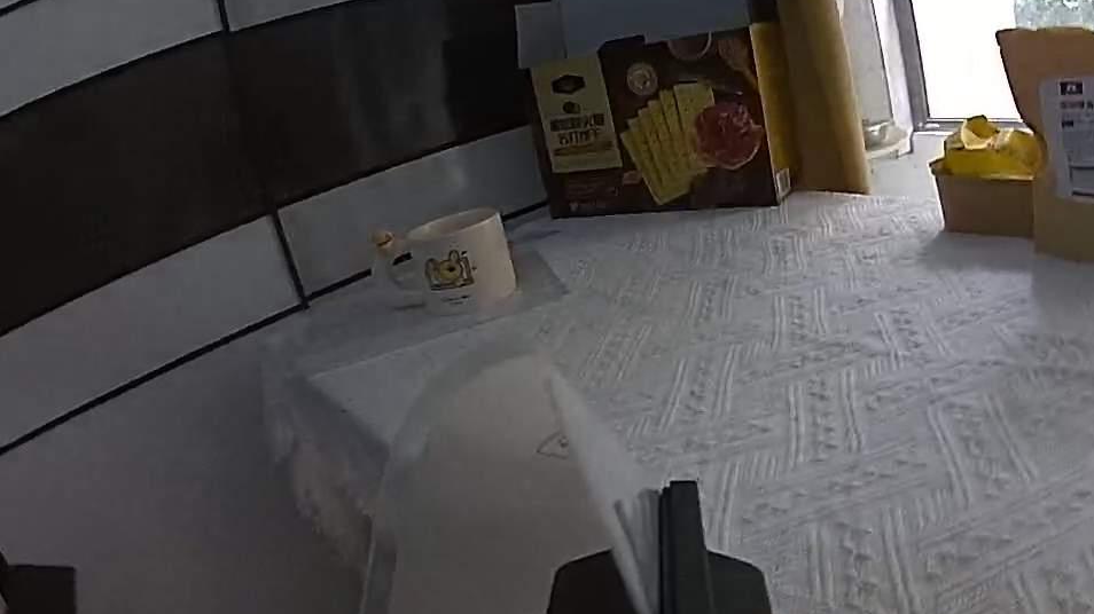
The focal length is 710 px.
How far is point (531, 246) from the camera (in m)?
0.86
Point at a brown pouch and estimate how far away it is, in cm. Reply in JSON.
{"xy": [1091, 95], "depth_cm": 44.3}
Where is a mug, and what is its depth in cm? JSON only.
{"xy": [460, 256], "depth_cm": 65.3}
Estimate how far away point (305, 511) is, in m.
0.78
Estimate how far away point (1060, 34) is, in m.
0.44
